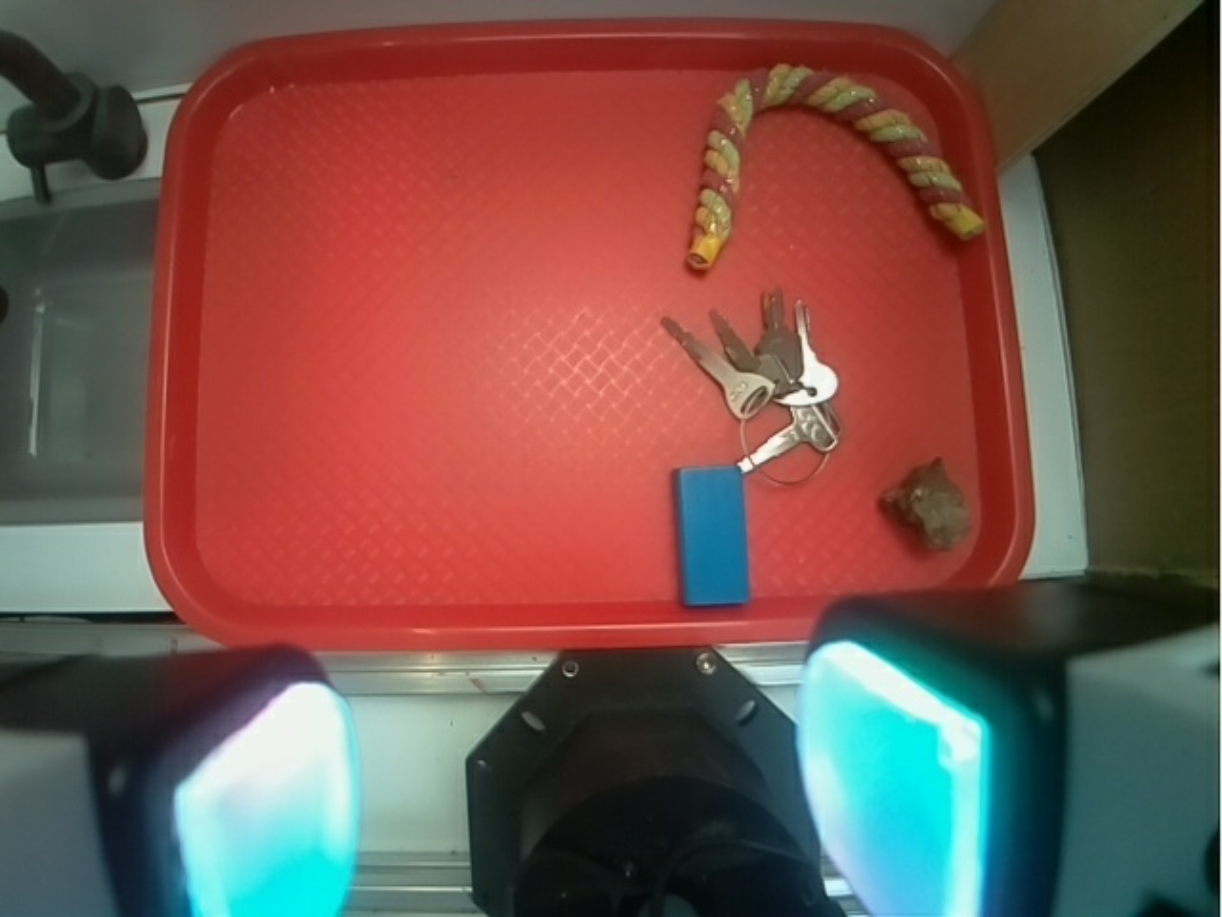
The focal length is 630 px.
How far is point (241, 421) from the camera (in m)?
0.290
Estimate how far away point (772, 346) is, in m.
0.292
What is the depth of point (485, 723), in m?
0.285
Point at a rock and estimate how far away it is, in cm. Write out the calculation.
Pixel: (927, 501)
Edges: (907, 477), (961, 541)
Apparent span = √((961 - 907)² + (541 - 477)²) = 84 px
Real span ≈ 3.5 cm
Distance from the camera = focal length · real span / apparent span = 630 · 3.5 / 84 = 26.2 cm
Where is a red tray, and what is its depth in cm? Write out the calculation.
Pixel: (382, 344)
Edges: (151, 344), (1012, 328)
Apparent span = √((1012 - 151)² + (344 - 328)²) = 861 px
Real span ≈ 40.2 cm
Distance from the camera = focal length · real span / apparent span = 630 · 40.2 / 861 = 29.4 cm
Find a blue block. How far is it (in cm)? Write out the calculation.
Pixel: (711, 537)
Edges: (708, 466), (717, 607)
Apparent span = √((717 - 708)² + (607 - 466)²) = 141 px
Real span ≈ 6.2 cm
Distance from the camera = focal length · real span / apparent span = 630 · 6.2 / 141 = 27.7 cm
